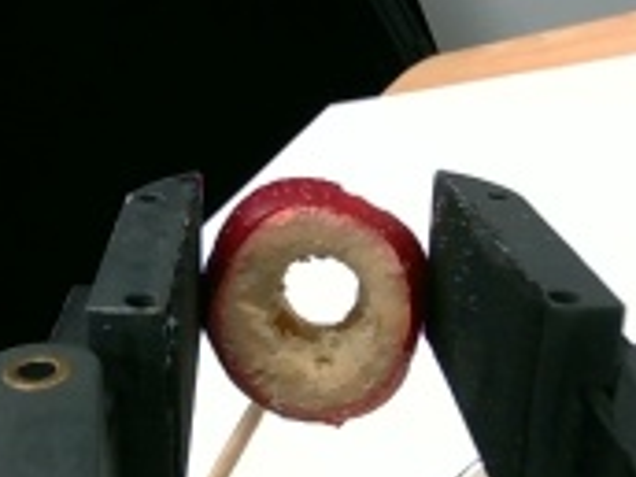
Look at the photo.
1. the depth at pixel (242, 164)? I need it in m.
Maybe 1.505 m.
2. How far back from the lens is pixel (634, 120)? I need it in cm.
36.7 cm, roughly.
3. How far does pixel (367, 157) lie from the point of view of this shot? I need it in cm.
Around 50.2 cm.
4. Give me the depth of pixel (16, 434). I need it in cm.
Pixel (16, 434) sits about 6.1 cm away.
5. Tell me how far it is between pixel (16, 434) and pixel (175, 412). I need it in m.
Best guess: 0.019 m.
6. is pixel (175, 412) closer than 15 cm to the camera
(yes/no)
Yes
